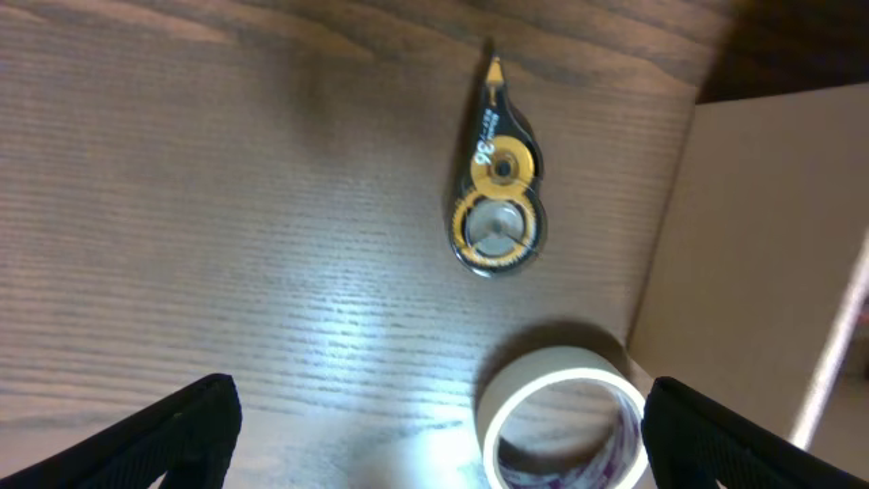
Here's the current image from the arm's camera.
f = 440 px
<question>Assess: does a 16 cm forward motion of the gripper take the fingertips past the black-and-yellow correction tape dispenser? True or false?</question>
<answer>True</answer>
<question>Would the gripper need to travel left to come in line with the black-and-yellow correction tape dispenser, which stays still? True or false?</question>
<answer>False</answer>
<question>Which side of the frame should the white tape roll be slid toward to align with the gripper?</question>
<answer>left</answer>
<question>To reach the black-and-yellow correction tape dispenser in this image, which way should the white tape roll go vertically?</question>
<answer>up</answer>
